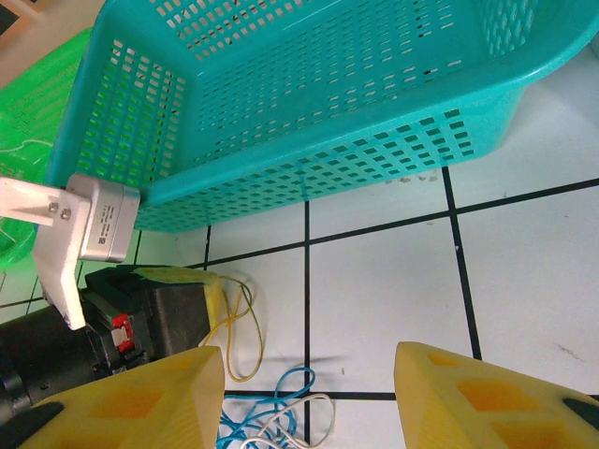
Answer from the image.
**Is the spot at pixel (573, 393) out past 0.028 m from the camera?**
Yep

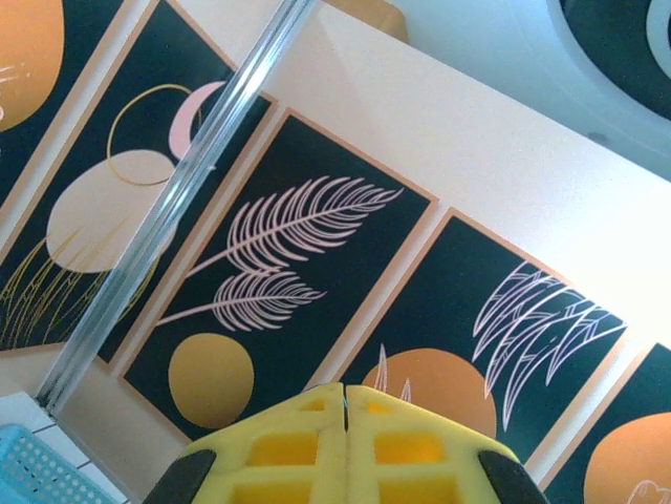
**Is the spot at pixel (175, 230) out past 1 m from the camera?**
Nope

